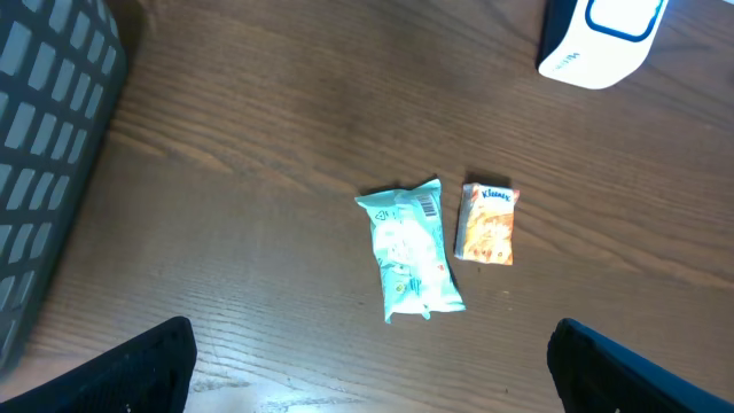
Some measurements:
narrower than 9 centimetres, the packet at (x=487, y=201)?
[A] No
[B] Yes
B
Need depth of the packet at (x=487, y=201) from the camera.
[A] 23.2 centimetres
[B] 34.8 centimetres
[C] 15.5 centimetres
B
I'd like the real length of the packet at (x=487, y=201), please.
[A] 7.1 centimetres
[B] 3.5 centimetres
A
